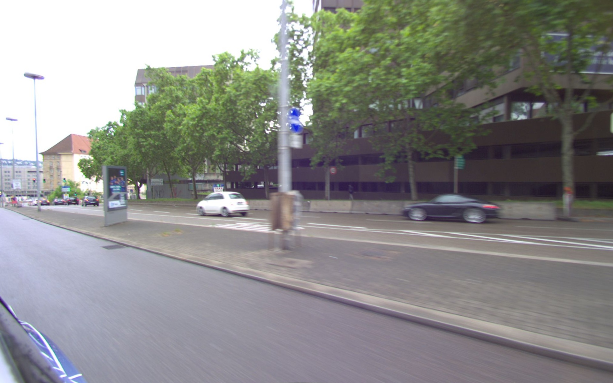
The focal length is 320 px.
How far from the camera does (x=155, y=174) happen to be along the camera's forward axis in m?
55.1

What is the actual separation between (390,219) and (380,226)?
13.6 ft

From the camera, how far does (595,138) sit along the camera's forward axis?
20.5 metres

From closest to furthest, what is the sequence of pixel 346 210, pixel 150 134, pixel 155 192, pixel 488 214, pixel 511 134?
pixel 488 214 → pixel 346 210 → pixel 511 134 → pixel 150 134 → pixel 155 192

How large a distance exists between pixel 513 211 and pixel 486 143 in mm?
12576

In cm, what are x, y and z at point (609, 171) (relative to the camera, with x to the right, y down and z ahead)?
(1833, -107, 1901)

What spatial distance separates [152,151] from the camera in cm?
3683

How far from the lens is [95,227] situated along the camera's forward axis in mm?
14277

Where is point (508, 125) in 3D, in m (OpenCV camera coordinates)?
(14.62, -4.49, 22.54)

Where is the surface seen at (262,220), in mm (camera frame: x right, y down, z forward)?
(-2043, 1541, 16659)

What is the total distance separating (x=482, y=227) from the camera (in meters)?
12.4

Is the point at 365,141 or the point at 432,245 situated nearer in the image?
the point at 432,245

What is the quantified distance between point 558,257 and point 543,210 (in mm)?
10655

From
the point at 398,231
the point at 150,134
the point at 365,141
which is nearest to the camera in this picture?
the point at 398,231

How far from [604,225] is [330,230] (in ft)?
34.7

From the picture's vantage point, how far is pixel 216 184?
62072mm

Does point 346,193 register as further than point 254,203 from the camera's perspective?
Yes

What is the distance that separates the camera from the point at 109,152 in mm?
51263

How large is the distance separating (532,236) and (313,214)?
1394 centimetres

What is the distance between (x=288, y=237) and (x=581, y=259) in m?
6.28

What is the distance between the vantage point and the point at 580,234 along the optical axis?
9676mm

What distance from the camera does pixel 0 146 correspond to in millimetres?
66587

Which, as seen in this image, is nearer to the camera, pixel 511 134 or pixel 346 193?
pixel 511 134
